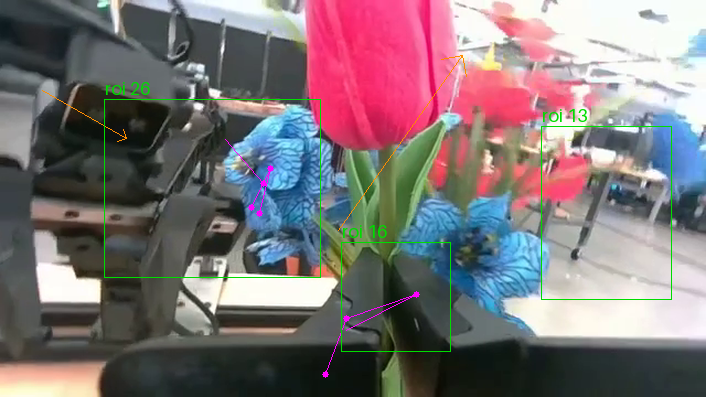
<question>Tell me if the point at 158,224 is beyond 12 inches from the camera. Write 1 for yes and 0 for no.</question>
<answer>0</answer>
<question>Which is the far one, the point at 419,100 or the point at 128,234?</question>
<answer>point at 128,234</answer>
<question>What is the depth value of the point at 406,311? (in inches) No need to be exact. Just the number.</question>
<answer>3</answer>
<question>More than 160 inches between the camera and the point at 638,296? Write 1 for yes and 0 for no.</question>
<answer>0</answer>
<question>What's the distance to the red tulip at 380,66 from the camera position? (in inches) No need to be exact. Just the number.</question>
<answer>3</answer>
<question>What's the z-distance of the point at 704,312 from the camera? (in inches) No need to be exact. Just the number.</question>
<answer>104</answer>
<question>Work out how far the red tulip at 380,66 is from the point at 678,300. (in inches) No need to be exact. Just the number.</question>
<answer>150</answer>
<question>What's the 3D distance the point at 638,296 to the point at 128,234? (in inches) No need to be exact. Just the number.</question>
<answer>139</answer>
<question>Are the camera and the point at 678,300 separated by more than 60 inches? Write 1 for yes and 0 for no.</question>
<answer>1</answer>
